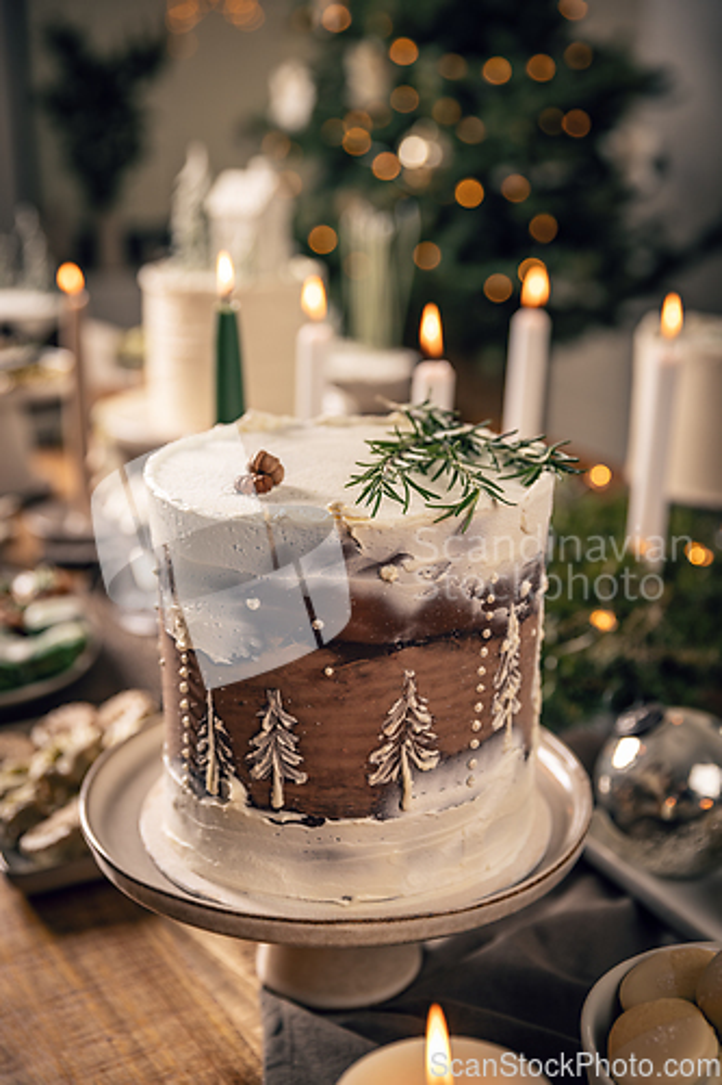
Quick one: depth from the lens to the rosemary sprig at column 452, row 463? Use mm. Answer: Roughly 627 millimeters from the viewpoint.
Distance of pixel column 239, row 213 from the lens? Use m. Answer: 1.19 meters, roughly.
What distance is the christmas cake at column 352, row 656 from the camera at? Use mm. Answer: 595 millimeters or so.
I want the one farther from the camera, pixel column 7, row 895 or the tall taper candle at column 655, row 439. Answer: The tall taper candle at column 655, row 439 is further.
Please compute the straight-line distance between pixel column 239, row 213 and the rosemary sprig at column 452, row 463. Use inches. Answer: About 25 inches apart.
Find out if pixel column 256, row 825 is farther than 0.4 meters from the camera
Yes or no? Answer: Yes.
